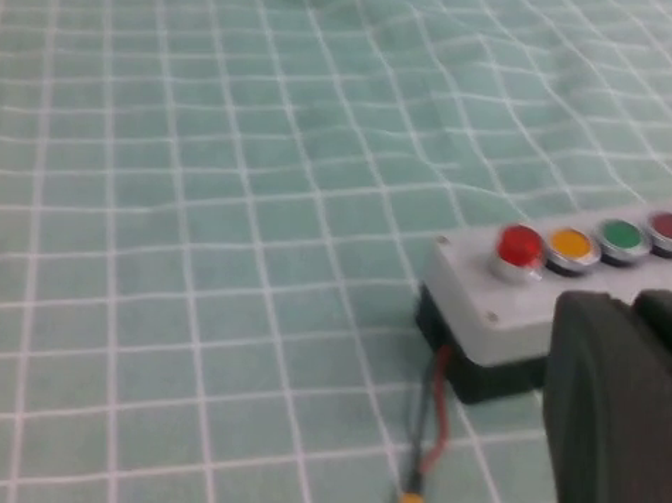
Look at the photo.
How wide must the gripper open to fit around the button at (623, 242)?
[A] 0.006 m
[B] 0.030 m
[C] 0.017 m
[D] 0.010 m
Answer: B
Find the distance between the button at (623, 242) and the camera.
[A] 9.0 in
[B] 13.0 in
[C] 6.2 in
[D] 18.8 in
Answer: D
